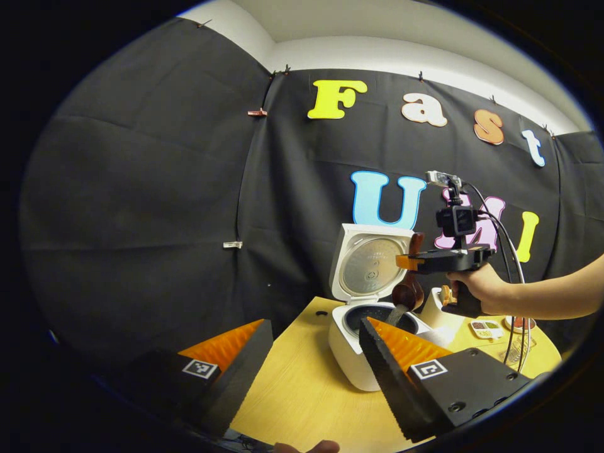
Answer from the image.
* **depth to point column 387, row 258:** 514 mm.
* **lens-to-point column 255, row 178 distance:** 907 mm.
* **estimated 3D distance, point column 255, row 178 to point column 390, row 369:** 941 mm.
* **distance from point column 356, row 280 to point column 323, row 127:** 775 mm.
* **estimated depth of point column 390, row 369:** 67 mm.
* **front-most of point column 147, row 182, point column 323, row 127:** Point column 147, row 182.
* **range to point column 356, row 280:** 524 mm.
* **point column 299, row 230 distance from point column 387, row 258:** 455 mm.
